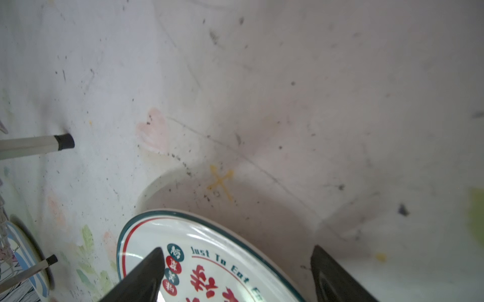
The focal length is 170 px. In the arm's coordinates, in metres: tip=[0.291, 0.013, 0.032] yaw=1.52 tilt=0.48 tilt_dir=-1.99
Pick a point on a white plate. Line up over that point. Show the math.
White plate: pixel (210, 258)
Where the gripper would land: (257, 222)
Error right in the image ≈ -0.027 m
Error up in the image ≈ -0.023 m
Image right, in the arm's axes = (cos(yaw), sin(yaw)) = (cos(1.52), sin(1.52)) = (0.051, 0.999)
Image up, in the arm's axes = (-sin(yaw), cos(yaw)) = (-0.999, 0.051)
Move = error right * image right + error up * image up = -0.027 * (0.051, 0.999) + (-0.023) * (-0.999, 0.051) = (0.022, -0.028) m
New position = tip + move = (0.291, 0.013) + (0.022, -0.028) = (0.313, -0.015) m
Distance to move = sqrt(0.022^2 + (-0.028)^2) = 0.036 m
Lined up to begin with (within 0.02 m)? 0.036 >= 0.02, so no
